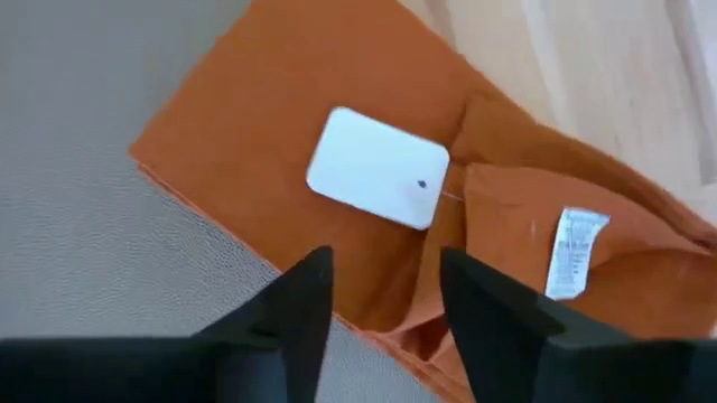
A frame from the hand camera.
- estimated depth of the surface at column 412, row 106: 15.0 centimeters
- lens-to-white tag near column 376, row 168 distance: 14.3 centimeters
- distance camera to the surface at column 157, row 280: 15.5 centimeters
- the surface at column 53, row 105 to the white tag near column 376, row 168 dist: 13.3 centimeters
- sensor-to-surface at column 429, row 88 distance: 15.2 centimeters
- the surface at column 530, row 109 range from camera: 17.2 centimeters
